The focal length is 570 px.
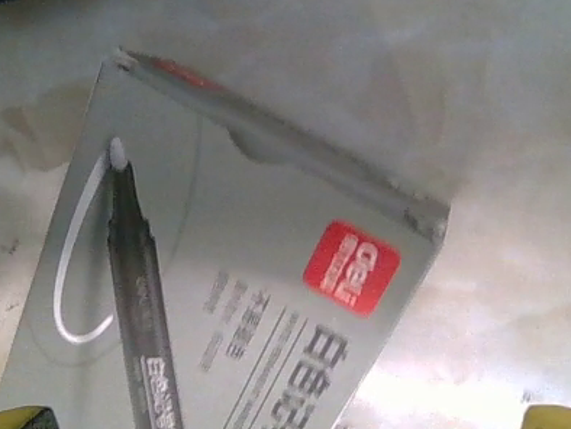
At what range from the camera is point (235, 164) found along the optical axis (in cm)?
11.9

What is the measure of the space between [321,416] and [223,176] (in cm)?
5.6

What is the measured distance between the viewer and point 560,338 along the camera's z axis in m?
0.140

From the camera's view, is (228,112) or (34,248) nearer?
(228,112)

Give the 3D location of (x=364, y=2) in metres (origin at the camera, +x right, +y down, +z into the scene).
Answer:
(0.019, -0.052, 0.140)

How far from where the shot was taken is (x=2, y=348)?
0.201m

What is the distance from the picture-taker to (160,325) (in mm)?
132

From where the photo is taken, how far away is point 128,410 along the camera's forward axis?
5.55 inches

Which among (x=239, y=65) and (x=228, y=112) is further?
(x=239, y=65)

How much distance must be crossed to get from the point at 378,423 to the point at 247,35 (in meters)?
0.113

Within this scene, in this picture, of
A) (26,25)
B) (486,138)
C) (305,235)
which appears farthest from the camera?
(26,25)

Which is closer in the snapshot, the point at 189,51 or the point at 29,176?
the point at 189,51

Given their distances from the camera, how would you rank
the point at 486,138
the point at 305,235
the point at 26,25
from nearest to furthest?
the point at 305,235, the point at 486,138, the point at 26,25

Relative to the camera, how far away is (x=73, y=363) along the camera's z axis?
0.144 m

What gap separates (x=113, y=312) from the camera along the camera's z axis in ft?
0.448

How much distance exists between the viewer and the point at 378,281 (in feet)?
0.372

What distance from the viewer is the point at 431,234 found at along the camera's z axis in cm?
11.0

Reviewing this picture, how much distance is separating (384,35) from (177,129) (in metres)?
0.057

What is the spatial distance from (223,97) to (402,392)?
9.2 cm

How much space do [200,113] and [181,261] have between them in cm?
3.3

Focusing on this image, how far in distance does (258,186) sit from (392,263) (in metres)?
0.031

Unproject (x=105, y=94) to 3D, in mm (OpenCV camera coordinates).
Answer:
(-40, -27, 127)

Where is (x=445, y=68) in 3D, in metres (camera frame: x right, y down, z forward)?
(0.038, -0.035, 0.137)
